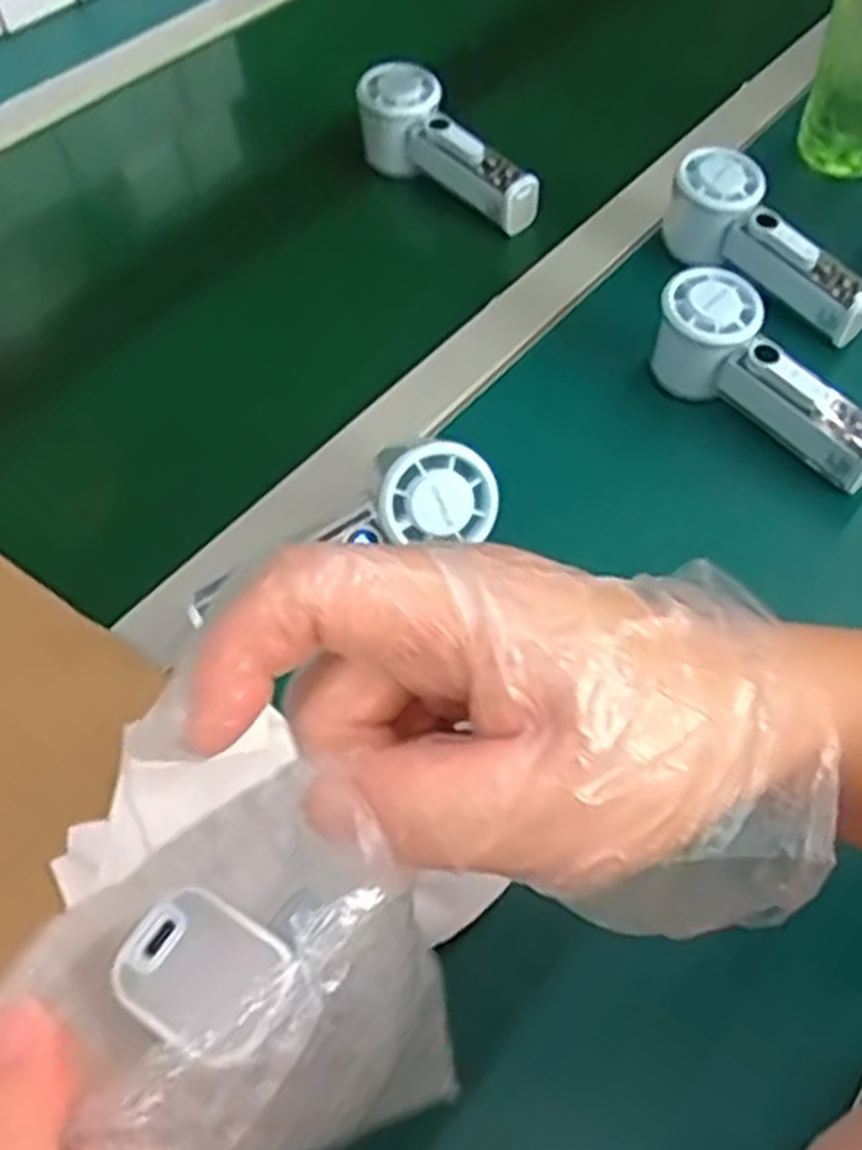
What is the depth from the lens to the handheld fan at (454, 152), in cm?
69.9
